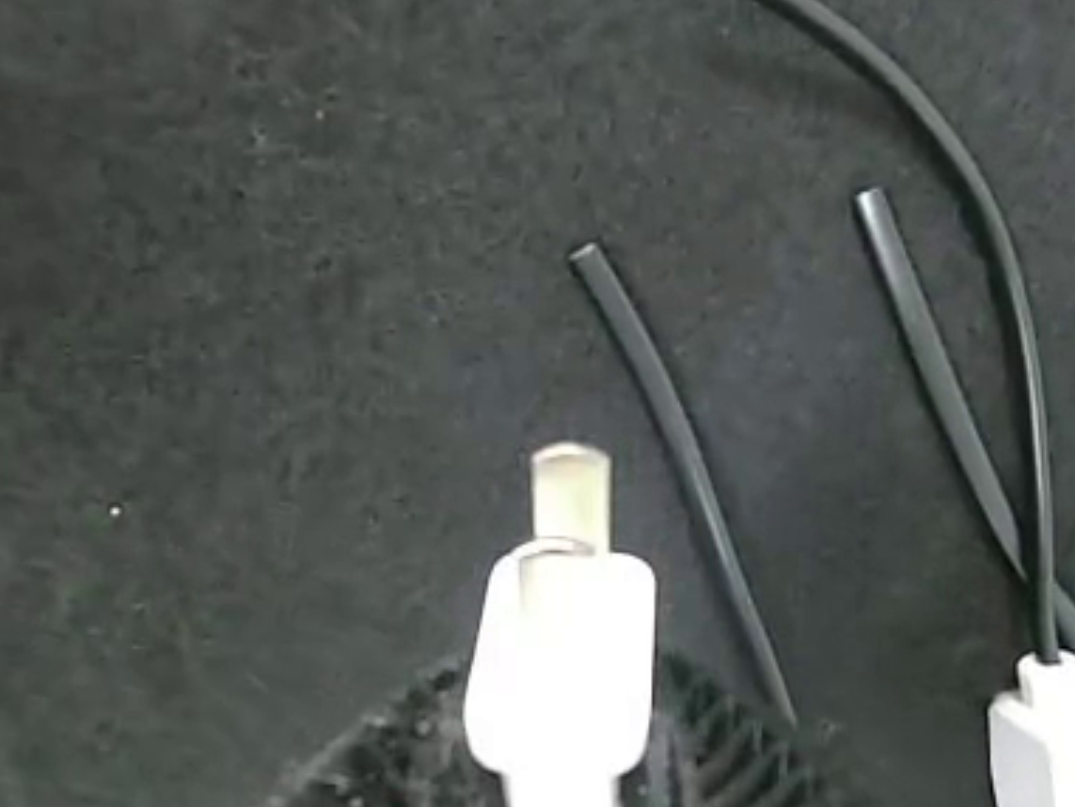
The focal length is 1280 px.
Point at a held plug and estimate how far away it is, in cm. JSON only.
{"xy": [562, 664], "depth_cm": 11.5}
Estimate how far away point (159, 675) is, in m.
0.19
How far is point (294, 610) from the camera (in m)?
0.19
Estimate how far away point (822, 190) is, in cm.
19.3
